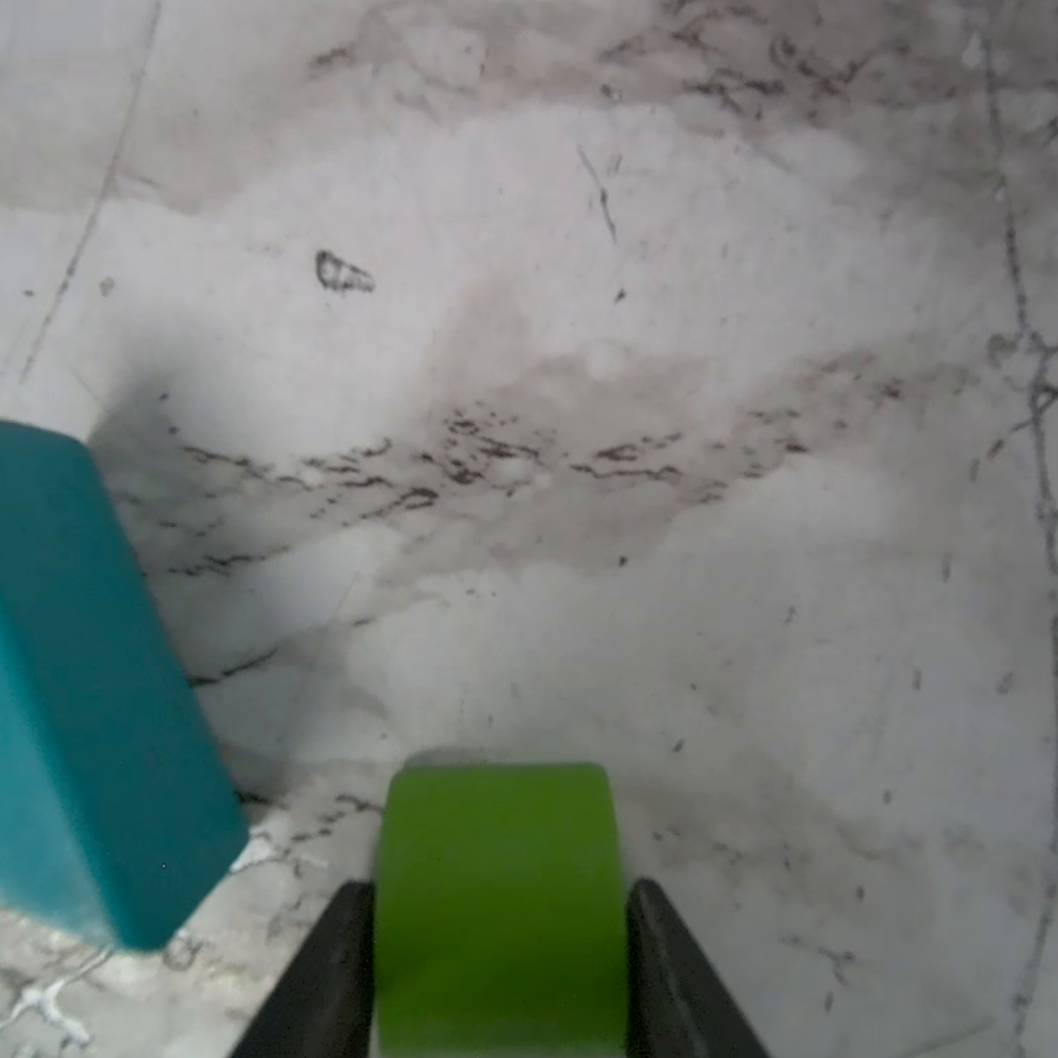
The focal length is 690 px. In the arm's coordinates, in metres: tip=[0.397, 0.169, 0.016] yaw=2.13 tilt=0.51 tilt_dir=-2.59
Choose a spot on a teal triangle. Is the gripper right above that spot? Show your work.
Teal triangle: pixel (0, 679)
Spot straight below the gripper: (507, 935)
Offset right in the image: about -0.051 m
Offset up in the image: about 0.037 m
Image right, in the arm's axes = (cos(yaw), sin(yaw)) = (cos(2.13), sin(2.13)) = (-0.531, 0.848)
Image up, in the arm's axes = (-sin(yaw), cos(yaw)) = (-0.848, -0.531)
Move = offset right * image right + offset up * image up = -0.051 * (-0.531, 0.848) + 0.037 * (-0.848, -0.531) = (-0.004, -0.063) m
Goal = tip + move = (0.397, 0.169) + (-0.004, -0.063) = (0.393, 0.106) m
Length of the move = sqrt((-0.004)^2 + (-0.063)^2) = 0.063 m
Lined up (within 0.02 m)? 0.063 >= 0.02, so no
